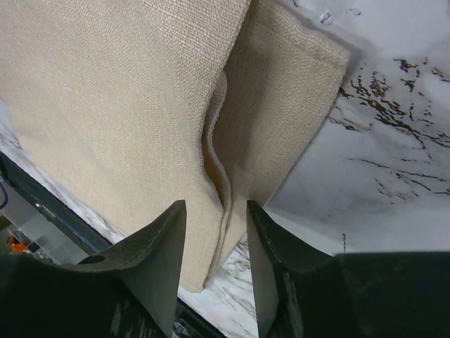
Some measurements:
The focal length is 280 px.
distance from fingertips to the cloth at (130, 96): 0.079 meters
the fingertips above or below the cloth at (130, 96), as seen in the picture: below
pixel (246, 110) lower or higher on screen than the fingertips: higher
